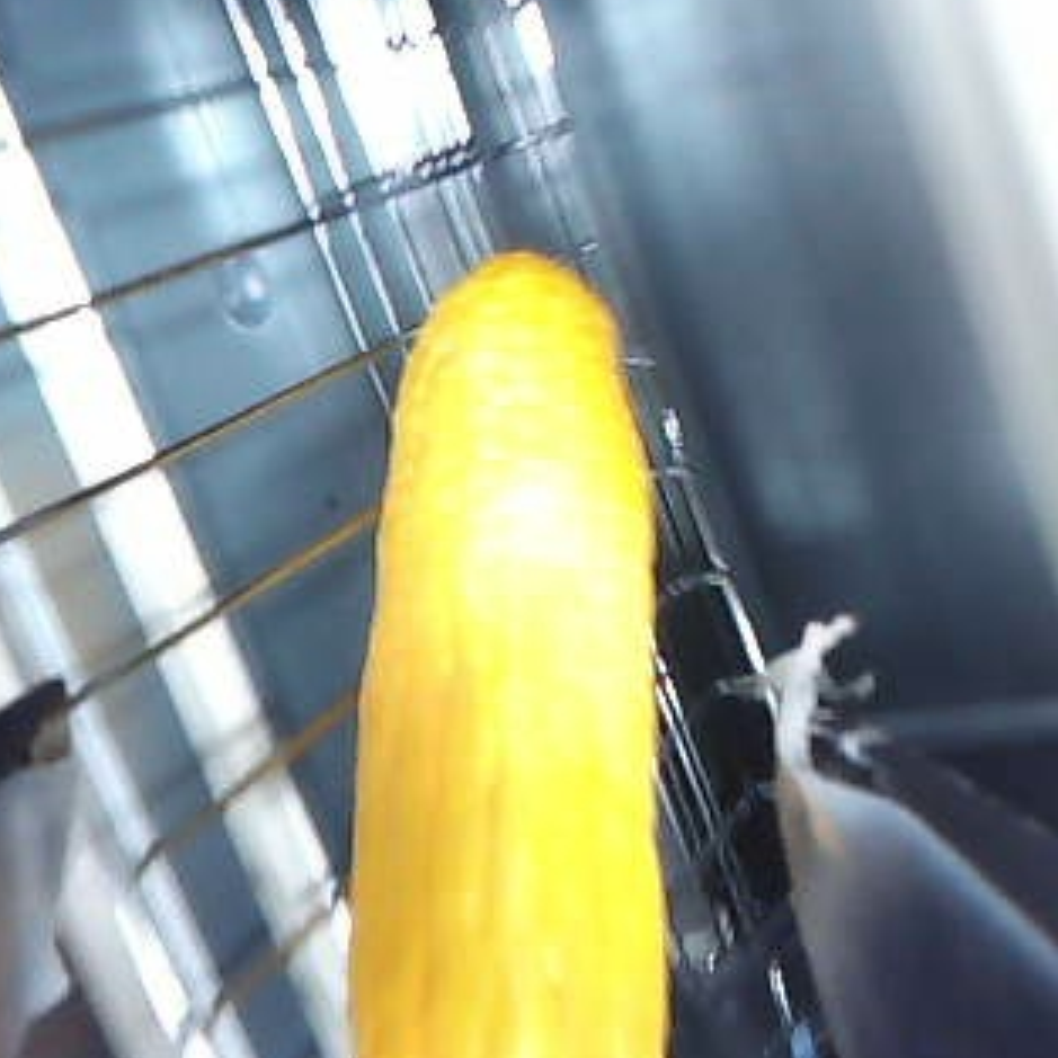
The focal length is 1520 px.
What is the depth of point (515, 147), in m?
0.360
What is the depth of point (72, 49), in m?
0.276
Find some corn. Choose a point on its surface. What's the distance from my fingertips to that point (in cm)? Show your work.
Where the fingertips would meet: pixel (437, 721), depth ≈ 13.4 cm
Corn: pixel (505, 870), depth ≈ 11.0 cm
Ahead = object depth - fingertip depth = 11.0 - 13.4 = -2.4 cm
Right of the fingertips ≈ 0.5 cm
Down from the fingertips ≈ 0.6 cm
Straight-line distance = √(ahead² + right² + down²) = √((-2.4)² + 0.5² + 0.6²) = 2.5 cm
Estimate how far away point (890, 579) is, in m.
0.357
